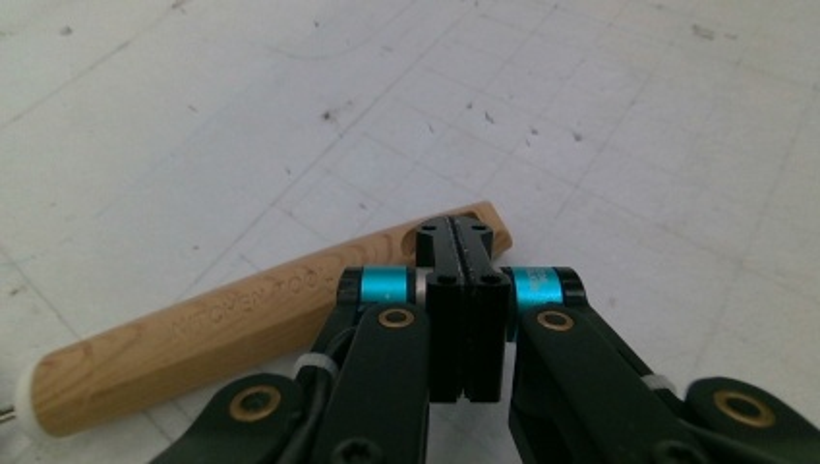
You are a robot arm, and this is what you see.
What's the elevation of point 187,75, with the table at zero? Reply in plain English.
It's 0.0cm up.
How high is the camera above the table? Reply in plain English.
The camera is at 11.1cm.
